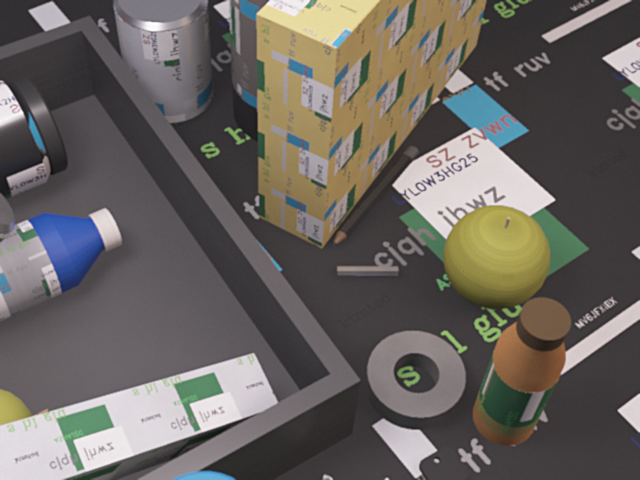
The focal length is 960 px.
(1) When you look at this picture and think about how far things are from the camera, which would you say is nearer, the pencil at pixel (376, 195) or the box at pixel (346, 97)?
Solution: The box.
(2) When you look at this picture and think about how far things are from the camera, which would you say is nearer, the can at pixel (168, 53) or the spot at pixel (205, 392)?
Solution: The spot at pixel (205, 392).
(3) When you look at this picture and think about how far things are from the camera, which would you say is nearer, the spot at pixel (171, 329) or the spot at pixel (89, 96)?
Solution: The spot at pixel (171, 329).
